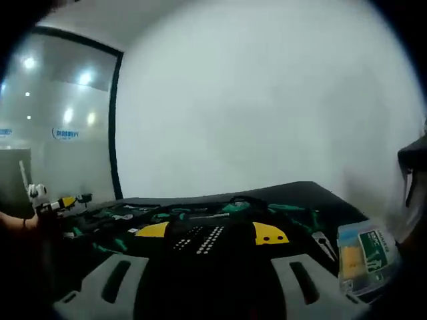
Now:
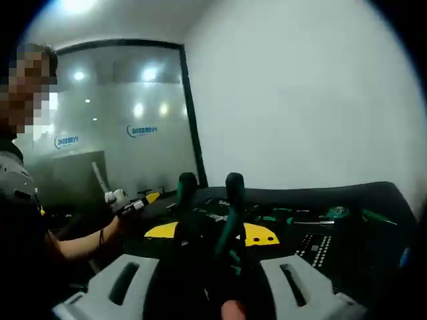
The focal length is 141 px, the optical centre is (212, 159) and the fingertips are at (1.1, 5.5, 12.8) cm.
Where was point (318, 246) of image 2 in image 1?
[207, 235]
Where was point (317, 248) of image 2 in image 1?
[206, 237]
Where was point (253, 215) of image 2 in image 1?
[151, 214]
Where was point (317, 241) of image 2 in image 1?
[207, 231]
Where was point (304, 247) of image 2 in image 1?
[191, 236]
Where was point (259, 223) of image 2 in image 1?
[156, 220]
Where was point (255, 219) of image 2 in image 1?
[152, 217]
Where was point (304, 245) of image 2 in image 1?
[191, 234]
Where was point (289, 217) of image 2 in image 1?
[182, 213]
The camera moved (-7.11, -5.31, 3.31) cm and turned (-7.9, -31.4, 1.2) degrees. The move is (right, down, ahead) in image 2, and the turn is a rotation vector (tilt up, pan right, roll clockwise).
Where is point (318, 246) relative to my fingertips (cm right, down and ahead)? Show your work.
Match in image 1: (207, 235)
Lens distortion: too large to triangulate
Depth ≈ 14.3 cm
Right of the camera ≈ 16.9 cm
Down from the camera ≈ 13.9 cm
From the fingertips = (right, down, depth) − fingertips = (16.9, 13.9, 14.3) − (1.1, 5.5, 12.8) = (15.8, 8.4, 1.5) cm
Would the fingertips close on that exact spot? no
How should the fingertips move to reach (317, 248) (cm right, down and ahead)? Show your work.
Match in image 1: (206, 237)
Lens distortion: too large to triangulate
Depth ≈ 14.1 cm
Right of the camera ≈ 16.5 cm
Down from the camera ≈ 14.0 cm
From the fingertips = (right, down, depth) − fingertips = (16.5, 14.0, 14.1) − (1.1, 5.5, 12.8) = (15.4, 8.5, 1.3) cm
Would the fingertips close on that exact spot? no
